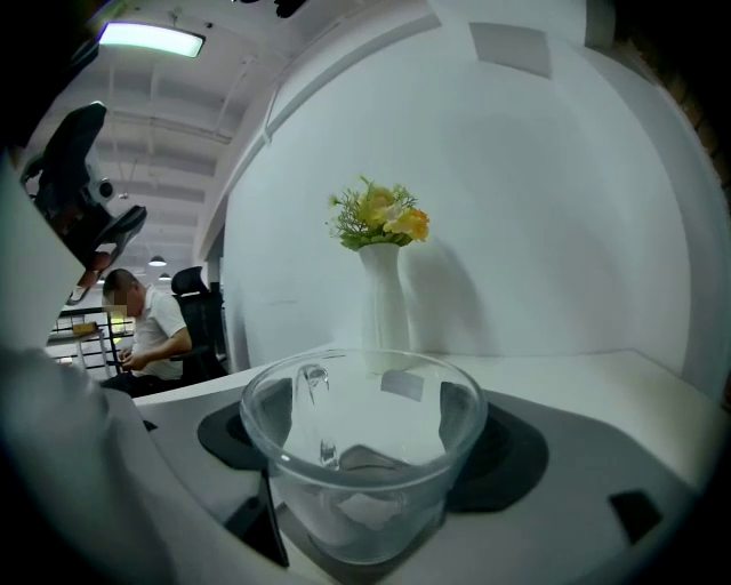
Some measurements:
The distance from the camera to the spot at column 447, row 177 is thirty-four centimetres.
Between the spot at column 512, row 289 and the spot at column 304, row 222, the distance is seventy centimetres.
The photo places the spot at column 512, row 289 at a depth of twenty-eight centimetres.
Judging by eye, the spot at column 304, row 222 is sixty-four centimetres from the camera.
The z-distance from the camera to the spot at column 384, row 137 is forty-two centimetres.
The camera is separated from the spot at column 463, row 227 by thirty-three centimetres.
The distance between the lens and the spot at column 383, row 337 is twenty-eight centimetres.
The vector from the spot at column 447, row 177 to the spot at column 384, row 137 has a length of twenty-six centimetres.
